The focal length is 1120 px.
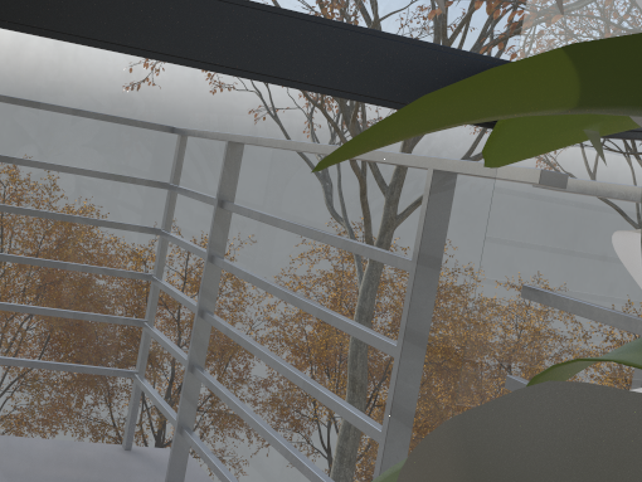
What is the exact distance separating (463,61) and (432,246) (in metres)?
5.33

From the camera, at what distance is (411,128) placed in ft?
0.71

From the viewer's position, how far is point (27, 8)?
4.06 feet

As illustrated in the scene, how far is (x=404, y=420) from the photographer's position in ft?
22.0

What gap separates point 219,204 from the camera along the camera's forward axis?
23.4 feet

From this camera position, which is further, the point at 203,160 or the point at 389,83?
the point at 203,160

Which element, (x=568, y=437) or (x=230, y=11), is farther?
(x=230, y=11)

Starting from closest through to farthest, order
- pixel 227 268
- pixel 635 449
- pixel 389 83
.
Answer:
pixel 635 449 → pixel 389 83 → pixel 227 268

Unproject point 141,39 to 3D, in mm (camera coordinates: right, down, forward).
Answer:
(-210, -236, 1291)

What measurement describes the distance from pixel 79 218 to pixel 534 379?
7141 millimetres

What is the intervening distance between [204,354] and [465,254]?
312 centimetres

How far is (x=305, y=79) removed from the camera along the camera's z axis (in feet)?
4.50

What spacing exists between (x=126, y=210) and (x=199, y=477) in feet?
11.6

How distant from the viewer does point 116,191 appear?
379 cm

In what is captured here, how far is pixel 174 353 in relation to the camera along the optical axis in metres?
7.19

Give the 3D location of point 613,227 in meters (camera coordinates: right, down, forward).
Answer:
(0.97, -0.05, 3.73)

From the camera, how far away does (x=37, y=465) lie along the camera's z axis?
22.8 feet

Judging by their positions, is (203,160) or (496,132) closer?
(496,132)

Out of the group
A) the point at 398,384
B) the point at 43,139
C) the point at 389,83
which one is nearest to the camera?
the point at 389,83

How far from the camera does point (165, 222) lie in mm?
7535

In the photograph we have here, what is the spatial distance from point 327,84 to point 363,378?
73.8 feet

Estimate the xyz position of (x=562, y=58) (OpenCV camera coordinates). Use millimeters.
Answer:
(44, -33, 204)

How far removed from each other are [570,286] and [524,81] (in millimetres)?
3606
